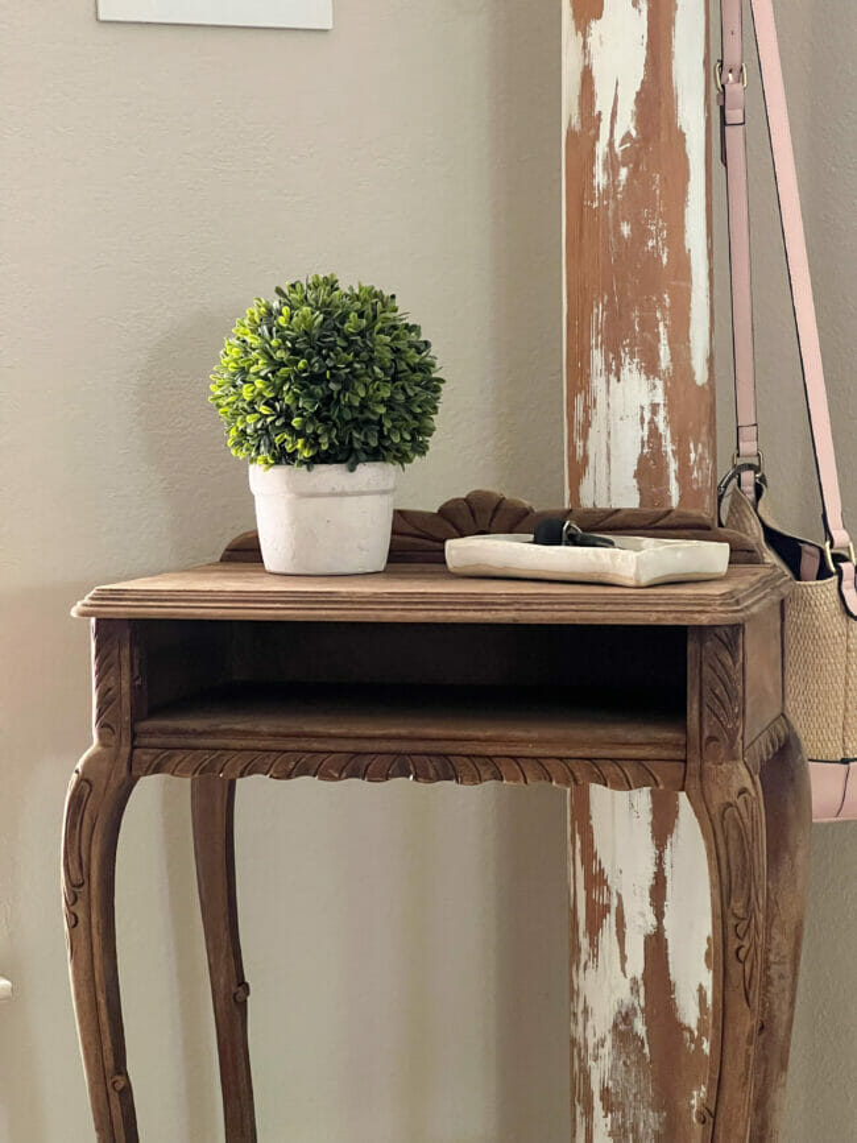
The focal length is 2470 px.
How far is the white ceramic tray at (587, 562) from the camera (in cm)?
165.6
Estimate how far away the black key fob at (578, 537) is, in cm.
170.1
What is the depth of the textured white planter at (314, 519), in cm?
172.7
